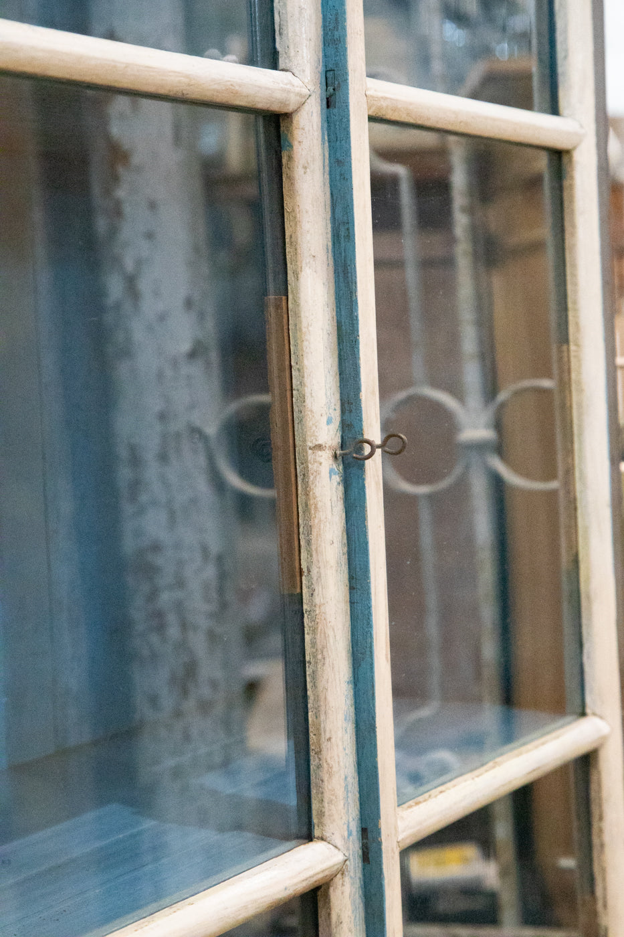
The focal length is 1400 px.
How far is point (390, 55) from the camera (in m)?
0.826
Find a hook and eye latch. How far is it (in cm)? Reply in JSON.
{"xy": [376, 446], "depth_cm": 72.8}
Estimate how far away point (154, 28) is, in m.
0.709
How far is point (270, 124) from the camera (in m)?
0.726
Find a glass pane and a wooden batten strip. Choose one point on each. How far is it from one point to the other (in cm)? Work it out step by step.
Glass pane: at (469, 447), depth ≈ 87.7 cm
Wooden batten strip: at (469, 117), depth ≈ 80.0 cm
Offset across the image ≈ 18.8 cm
Depth offset = 87.7 - 80.0 = 7.7 cm
Total distance = sqrt(offset across the image^2 + depth offset^2) = sqrt(18.8^2 + 7.7^2) = 20.3 cm
